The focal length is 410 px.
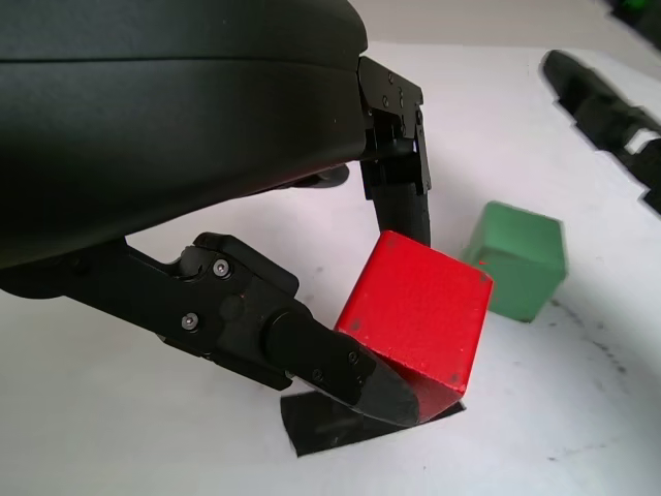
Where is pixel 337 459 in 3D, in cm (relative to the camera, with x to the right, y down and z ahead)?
(0.3, 9.6, 18.0)

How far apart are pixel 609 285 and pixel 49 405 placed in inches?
13.48

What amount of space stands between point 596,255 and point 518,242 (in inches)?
4.71

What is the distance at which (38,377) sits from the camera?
0.187 m

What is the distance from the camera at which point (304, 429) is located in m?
0.187

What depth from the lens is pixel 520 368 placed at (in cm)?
22.8

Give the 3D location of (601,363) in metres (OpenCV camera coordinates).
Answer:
(0.161, 0.070, 0.238)

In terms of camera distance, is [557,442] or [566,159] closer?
[557,442]

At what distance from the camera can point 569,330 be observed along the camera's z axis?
251 mm

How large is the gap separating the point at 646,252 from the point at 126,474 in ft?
1.232

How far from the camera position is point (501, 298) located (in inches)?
9.64

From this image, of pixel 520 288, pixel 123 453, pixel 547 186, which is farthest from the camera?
pixel 547 186

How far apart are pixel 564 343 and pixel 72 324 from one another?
0.279 m

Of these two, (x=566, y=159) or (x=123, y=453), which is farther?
(x=566, y=159)

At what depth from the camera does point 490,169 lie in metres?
0.362

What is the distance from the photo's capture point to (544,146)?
401mm

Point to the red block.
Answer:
[414, 313]

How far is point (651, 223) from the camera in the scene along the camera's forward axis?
1.123 ft
